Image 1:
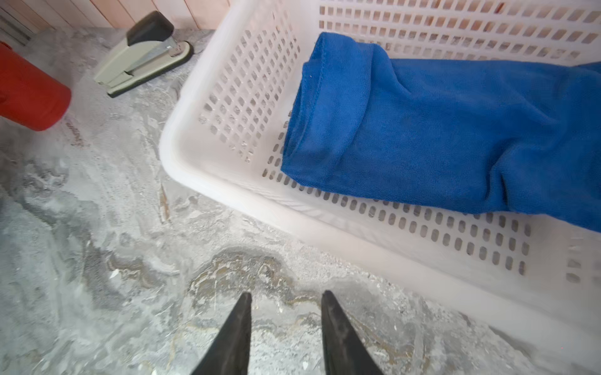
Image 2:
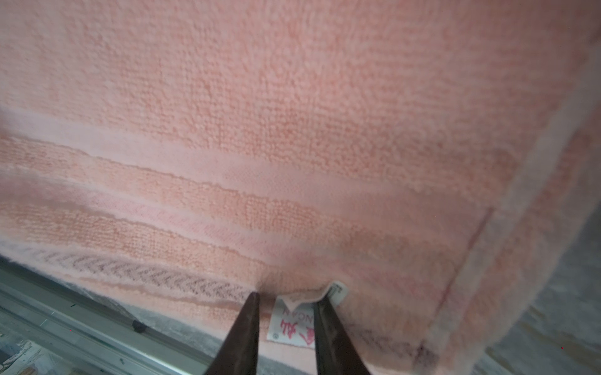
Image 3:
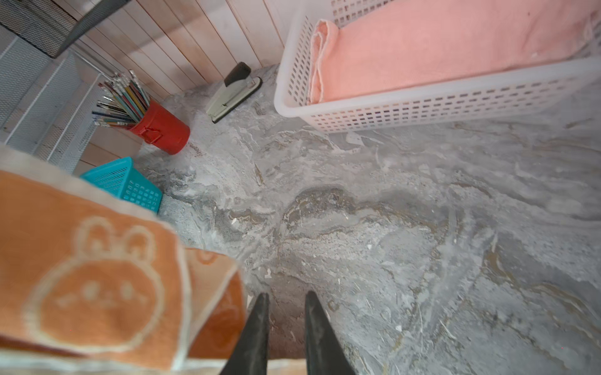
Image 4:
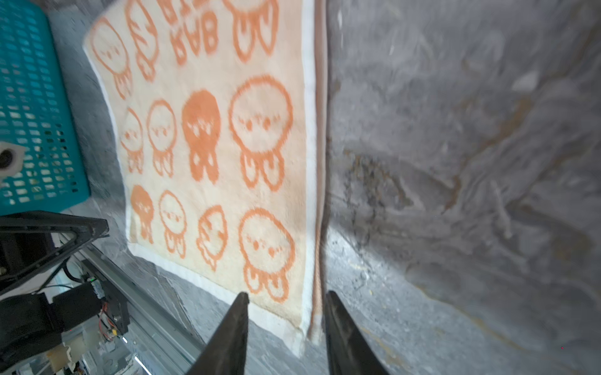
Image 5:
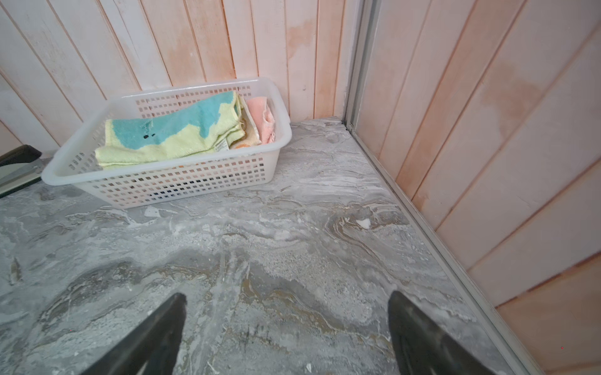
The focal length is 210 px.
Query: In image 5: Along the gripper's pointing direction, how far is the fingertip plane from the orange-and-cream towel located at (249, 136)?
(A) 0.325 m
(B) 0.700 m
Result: A
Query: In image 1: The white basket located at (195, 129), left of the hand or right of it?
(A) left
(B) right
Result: A
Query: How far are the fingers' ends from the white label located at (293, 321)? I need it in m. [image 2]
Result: 0.007 m.
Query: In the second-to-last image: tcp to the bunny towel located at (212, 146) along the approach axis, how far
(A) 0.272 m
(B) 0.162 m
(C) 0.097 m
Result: C
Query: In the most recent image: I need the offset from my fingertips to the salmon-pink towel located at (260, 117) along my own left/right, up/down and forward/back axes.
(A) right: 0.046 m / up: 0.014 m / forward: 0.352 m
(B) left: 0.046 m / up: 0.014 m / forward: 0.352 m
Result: B
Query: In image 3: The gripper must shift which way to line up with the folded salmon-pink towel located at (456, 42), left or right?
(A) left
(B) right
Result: B
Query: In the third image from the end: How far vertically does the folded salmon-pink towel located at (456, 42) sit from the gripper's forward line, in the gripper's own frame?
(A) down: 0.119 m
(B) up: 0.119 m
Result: B
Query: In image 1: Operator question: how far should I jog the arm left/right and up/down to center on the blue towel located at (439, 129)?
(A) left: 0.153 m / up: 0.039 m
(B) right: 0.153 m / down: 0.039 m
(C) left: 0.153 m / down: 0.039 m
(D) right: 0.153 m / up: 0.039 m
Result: D
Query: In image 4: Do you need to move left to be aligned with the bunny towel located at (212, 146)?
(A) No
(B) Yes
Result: B
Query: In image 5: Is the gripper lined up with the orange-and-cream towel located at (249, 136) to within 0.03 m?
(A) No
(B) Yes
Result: A
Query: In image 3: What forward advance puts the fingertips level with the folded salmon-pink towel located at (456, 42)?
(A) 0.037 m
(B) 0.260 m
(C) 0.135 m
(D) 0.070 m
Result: B
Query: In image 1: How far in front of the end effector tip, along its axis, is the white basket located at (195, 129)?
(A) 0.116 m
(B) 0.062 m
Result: A
